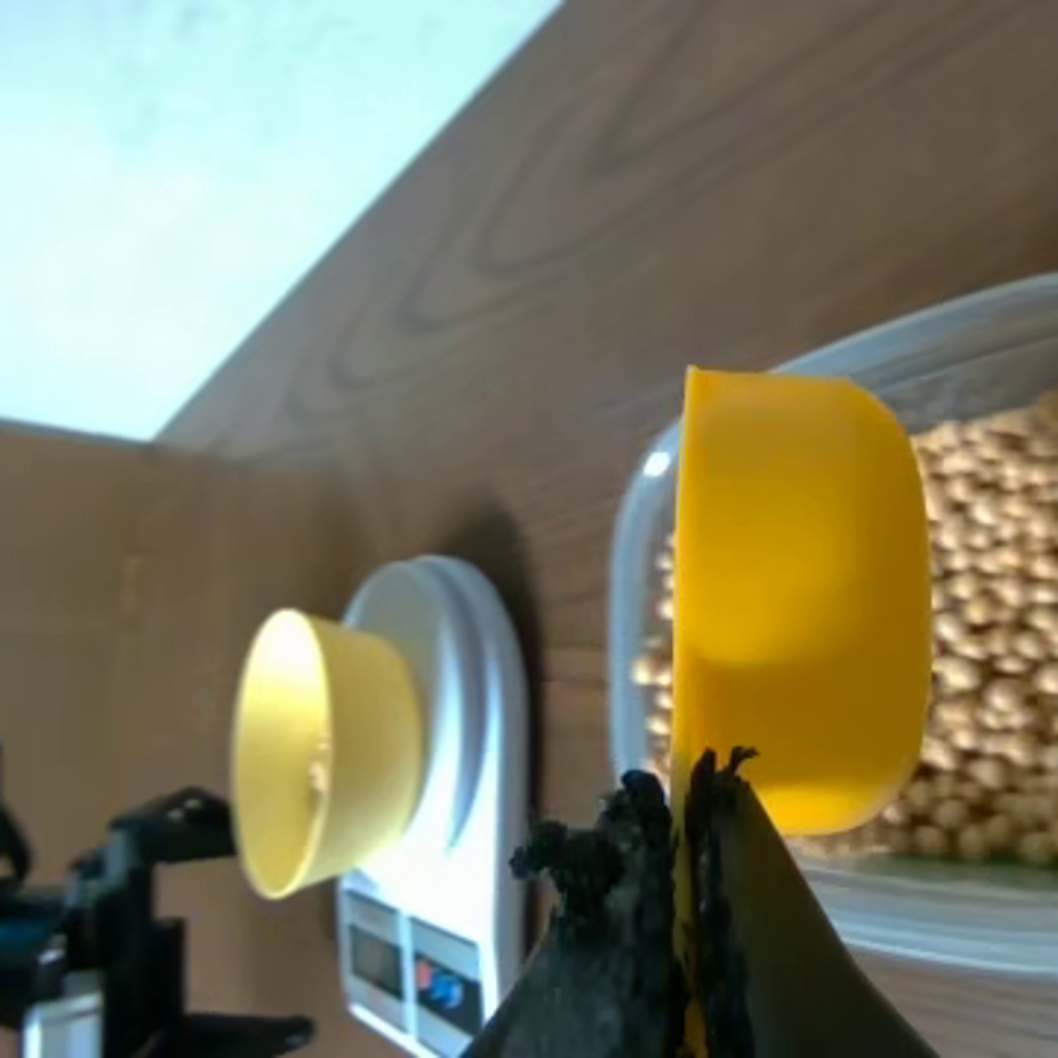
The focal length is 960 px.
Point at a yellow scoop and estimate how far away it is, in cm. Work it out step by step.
Position in the image: (800, 533)
Edges: (798, 833), (808, 378)
Size in pixels = √((808 − 798)² + (833 − 378)²) = 455 px
Real size ≈ 5.5 cm
Distance = focal length × real size ÷ size in pixels = 960 × 5.5 ÷ 455 = 11.6 cm
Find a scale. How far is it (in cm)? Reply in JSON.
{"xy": [430, 906], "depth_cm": 41.0}
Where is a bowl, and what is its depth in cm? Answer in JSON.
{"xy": [959, 362], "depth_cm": 18.6}
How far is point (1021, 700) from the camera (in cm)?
19.4
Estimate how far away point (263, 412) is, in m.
0.77
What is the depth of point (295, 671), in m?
0.45
